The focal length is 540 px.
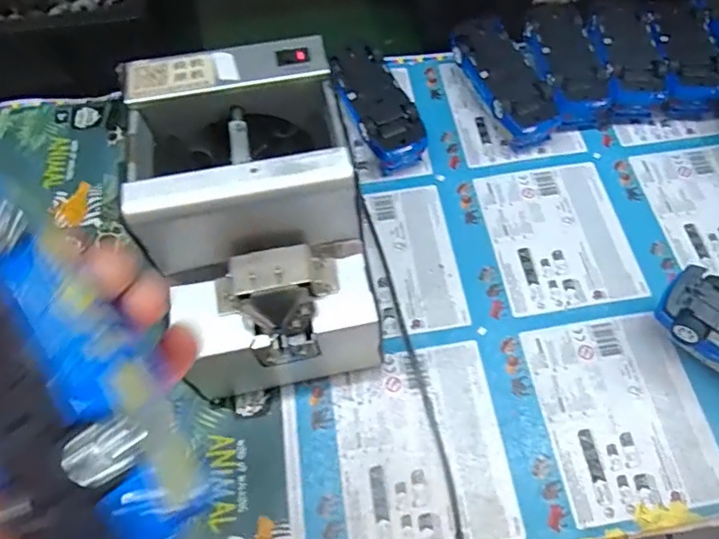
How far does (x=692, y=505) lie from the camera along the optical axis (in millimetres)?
330

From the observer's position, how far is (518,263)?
421 millimetres

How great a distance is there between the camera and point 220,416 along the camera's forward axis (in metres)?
0.38

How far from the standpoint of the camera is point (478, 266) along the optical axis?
423 mm

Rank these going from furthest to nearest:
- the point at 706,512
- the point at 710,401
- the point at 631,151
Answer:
1. the point at 631,151
2. the point at 710,401
3. the point at 706,512

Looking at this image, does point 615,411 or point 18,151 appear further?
point 18,151

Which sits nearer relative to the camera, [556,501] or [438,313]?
[556,501]

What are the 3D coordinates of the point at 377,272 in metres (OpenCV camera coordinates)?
(0.015, 0.002, 0.425)

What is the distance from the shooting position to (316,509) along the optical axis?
1.141ft

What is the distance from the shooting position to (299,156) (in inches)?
11.70

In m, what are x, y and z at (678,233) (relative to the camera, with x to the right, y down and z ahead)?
(0.261, -0.030, 0.427)

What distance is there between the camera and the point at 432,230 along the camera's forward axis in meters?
0.44

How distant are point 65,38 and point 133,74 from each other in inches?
8.03

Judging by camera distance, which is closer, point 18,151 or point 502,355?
point 502,355

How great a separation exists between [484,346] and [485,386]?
30 mm

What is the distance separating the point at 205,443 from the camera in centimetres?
37.0

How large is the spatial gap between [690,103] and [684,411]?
276mm

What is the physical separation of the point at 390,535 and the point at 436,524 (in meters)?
0.03

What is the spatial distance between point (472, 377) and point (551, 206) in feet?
0.54

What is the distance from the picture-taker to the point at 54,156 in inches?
19.57

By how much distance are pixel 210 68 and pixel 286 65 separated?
0.04 meters

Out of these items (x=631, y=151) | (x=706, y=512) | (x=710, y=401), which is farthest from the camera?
(x=631, y=151)

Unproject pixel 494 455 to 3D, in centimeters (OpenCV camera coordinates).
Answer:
(8.9, 12.3, 35.2)
